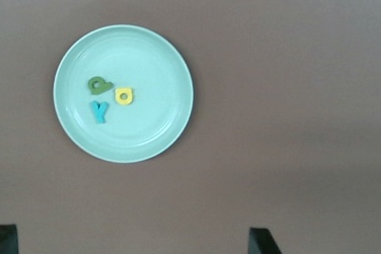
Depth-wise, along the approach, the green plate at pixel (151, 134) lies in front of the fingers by 419 millimetres.
